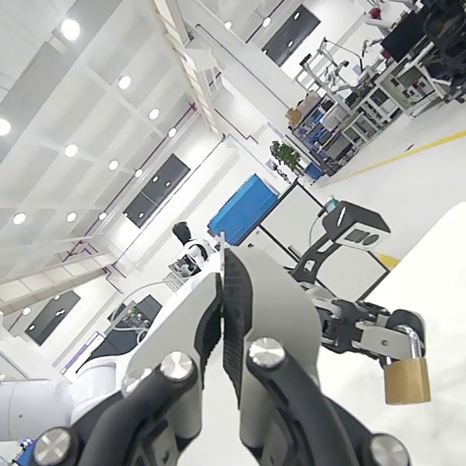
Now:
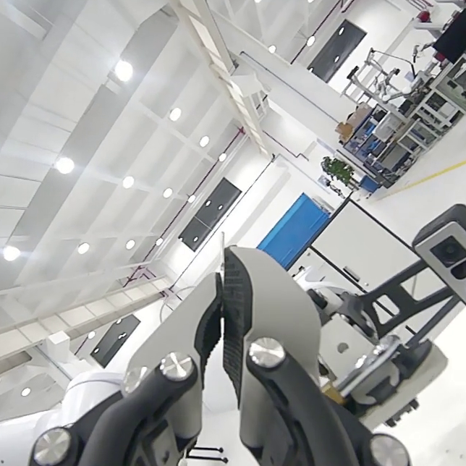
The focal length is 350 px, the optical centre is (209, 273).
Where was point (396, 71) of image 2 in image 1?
[345, 64]
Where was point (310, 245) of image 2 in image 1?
[259, 224]
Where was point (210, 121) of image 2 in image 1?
[161, 94]
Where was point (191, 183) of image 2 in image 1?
[138, 157]
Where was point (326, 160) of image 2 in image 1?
[275, 144]
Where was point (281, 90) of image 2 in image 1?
[235, 68]
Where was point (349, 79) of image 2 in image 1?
[302, 65]
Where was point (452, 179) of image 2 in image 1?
[387, 172]
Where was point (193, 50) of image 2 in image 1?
[147, 16]
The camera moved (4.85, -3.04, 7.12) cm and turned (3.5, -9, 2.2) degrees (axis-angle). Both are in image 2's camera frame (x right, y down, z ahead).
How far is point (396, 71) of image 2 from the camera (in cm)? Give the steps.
Match in image 1: (345, 64)
Lens distortion: too large to triangulate
Depth by eye ≈ 553.4 cm
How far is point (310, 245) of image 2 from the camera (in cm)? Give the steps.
Match in image 1: (259, 224)
Lens distortion: small
Without the rotation = (259, 224) rotated by (-3.5, 9, -2.2) degrees = (315, 241)
Parallax in x = 315 − 310 = 5 px, too small to triangulate
Depth by eye ≈ 228.5 cm
